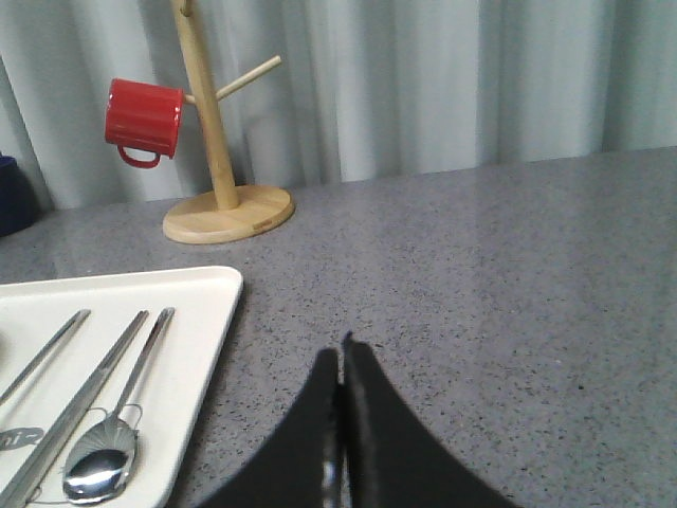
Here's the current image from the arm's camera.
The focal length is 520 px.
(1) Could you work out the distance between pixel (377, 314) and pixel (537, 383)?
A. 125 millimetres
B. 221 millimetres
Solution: A
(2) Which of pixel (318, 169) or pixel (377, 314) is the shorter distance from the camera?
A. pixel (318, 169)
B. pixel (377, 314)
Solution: B
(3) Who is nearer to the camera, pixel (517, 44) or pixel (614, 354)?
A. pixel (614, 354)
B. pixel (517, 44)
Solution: A
